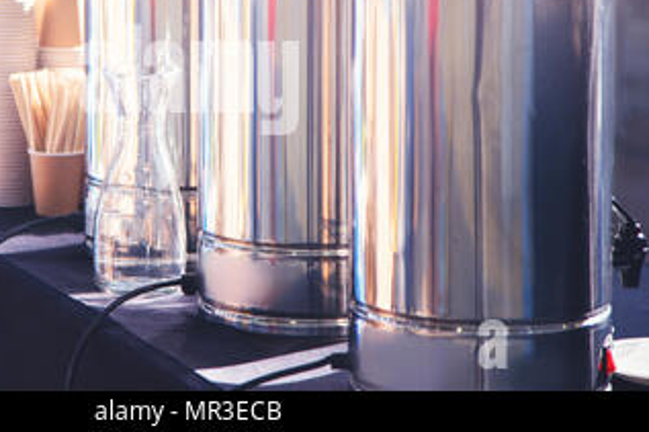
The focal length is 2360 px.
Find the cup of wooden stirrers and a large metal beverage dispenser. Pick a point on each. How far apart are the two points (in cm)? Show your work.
Cup of wooden stirrers: pixel (54, 136), depth ≈ 288.3 cm
Large metal beverage dispenser: pixel (484, 123), depth ≈ 212.7 cm
Difference in the image plane ≈ 43.1 cm
Depth difference = 288.3 - 212.7 = 75.6 cm
Distance = sqrt(difference in the image plane^2 + depth difference^2) = sqrt(43.1^2 + 75.6^2) = 87.0 cm
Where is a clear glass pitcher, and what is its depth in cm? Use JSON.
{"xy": [140, 187], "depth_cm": 254.6}
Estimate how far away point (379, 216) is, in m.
2.189
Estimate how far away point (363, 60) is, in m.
2.192
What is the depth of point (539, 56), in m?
2.122
